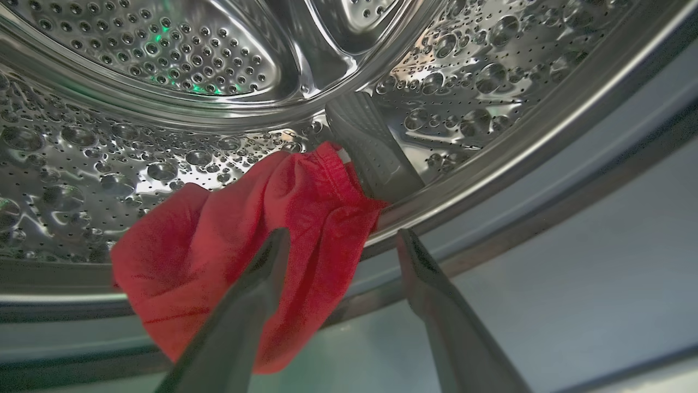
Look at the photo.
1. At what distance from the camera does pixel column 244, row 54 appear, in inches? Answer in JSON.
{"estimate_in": 11.4}
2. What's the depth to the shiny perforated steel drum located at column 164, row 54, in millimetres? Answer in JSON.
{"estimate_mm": 272}
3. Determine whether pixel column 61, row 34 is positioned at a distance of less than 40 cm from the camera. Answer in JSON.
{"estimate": true}
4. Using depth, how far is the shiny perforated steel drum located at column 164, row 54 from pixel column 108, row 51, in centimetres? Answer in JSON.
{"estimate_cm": 5.0}
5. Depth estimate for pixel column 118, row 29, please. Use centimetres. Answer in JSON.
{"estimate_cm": 24.4}
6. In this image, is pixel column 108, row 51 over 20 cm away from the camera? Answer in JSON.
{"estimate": true}
